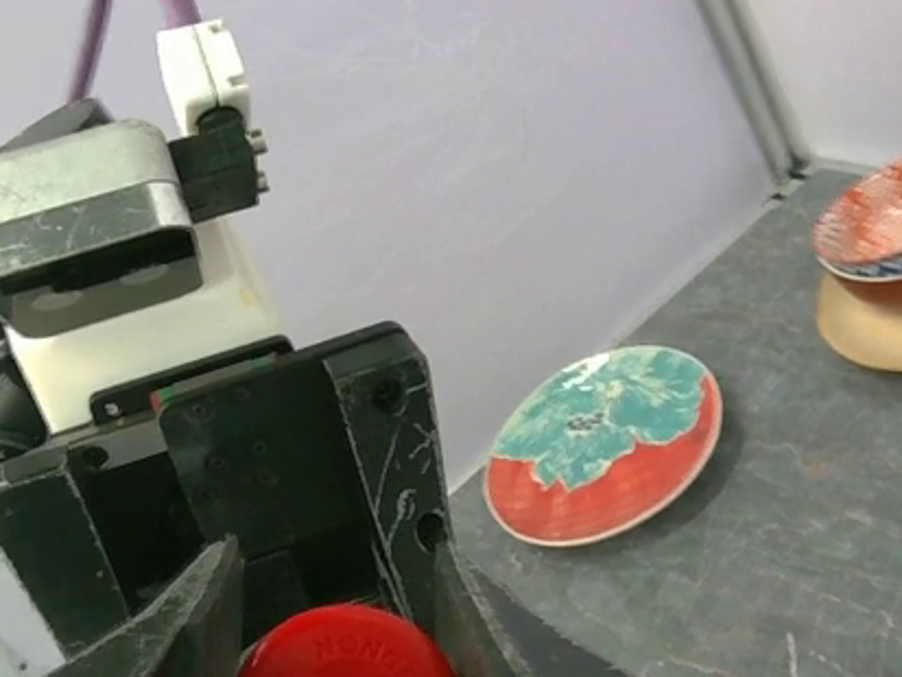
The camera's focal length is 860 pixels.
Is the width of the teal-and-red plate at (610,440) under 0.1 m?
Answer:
no
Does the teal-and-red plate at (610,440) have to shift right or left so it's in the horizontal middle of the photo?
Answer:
left
